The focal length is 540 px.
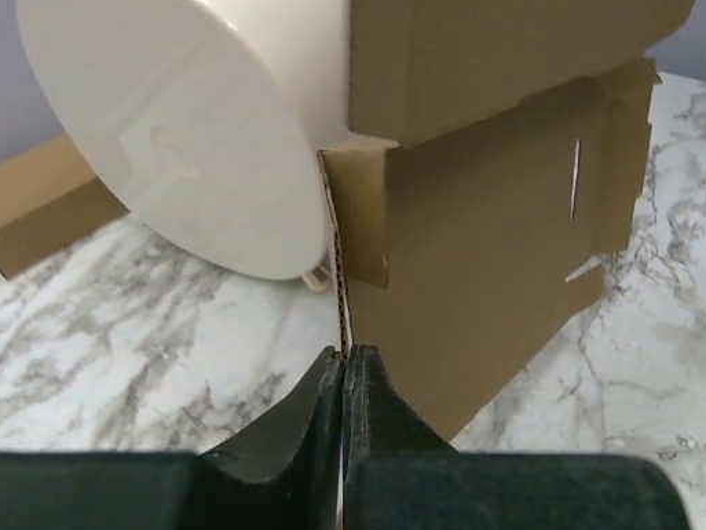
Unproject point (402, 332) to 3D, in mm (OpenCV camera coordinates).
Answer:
(21, 28, 222)

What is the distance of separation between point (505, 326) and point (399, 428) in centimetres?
21.5

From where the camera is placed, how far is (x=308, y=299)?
44.1 centimetres

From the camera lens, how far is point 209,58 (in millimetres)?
287

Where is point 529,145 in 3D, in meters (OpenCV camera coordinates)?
(0.084, -0.057, 0.257)

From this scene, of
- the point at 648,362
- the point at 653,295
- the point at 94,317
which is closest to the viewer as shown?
the point at 648,362

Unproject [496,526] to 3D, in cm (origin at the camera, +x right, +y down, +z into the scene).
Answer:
(0.8, 1.5, 3.0)

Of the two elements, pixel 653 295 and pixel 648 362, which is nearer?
pixel 648 362

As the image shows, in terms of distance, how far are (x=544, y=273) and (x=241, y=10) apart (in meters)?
0.212

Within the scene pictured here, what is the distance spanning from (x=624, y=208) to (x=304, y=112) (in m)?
0.202

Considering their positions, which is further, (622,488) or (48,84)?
(48,84)

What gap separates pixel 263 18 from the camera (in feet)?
0.914

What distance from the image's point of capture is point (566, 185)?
0.295 m

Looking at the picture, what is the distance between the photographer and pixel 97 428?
0.378m

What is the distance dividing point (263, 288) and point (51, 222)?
0.662 ft

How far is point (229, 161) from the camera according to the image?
34.3cm

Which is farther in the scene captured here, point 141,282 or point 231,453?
point 141,282

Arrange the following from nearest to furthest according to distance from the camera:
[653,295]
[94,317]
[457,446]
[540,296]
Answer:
[540,296]
[457,446]
[653,295]
[94,317]

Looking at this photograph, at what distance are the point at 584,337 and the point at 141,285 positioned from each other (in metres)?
0.363

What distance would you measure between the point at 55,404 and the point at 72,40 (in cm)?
24.8

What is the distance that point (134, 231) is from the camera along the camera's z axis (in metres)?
0.514

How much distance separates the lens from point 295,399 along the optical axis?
102mm

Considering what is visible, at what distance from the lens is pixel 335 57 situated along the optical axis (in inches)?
12.18
